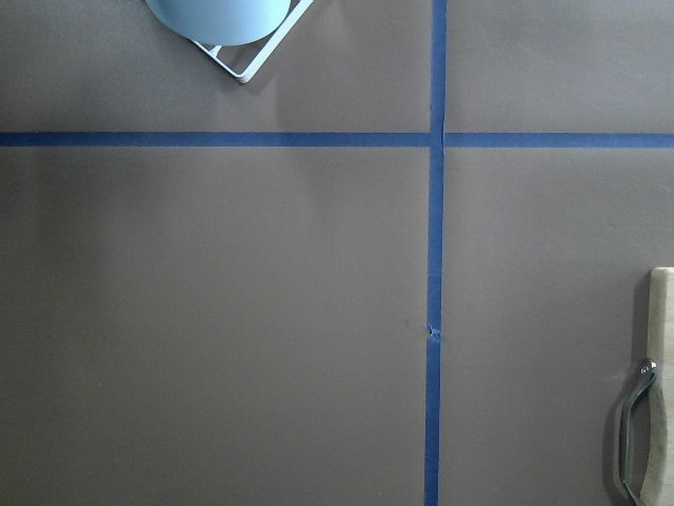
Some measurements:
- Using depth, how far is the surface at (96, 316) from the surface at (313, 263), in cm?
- ~15.7 cm
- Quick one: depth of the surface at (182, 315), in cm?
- ~34.3 cm
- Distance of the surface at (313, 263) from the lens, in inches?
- ~13.4 in
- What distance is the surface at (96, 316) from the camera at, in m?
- ~0.344 m
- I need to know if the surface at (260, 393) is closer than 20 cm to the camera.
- no
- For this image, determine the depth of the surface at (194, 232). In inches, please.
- ~13.4 in
